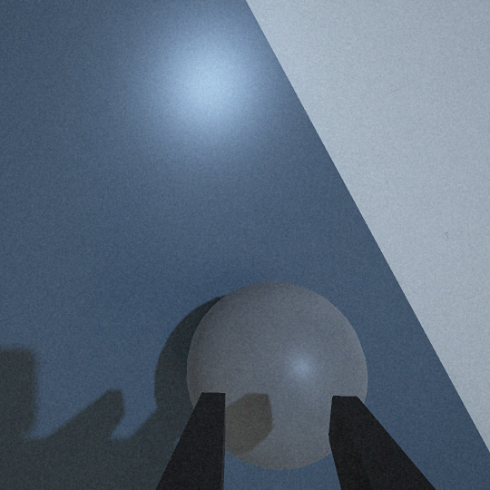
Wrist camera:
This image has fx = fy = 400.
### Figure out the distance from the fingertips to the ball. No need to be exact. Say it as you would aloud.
twenty-nine millimetres

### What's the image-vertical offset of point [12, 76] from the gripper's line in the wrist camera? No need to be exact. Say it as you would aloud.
up: eighty-one millimetres

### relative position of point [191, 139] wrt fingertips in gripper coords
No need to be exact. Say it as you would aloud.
left: twenty-nine millimetres, up: fifty-seven millimetres, forward: one hundred millimetres

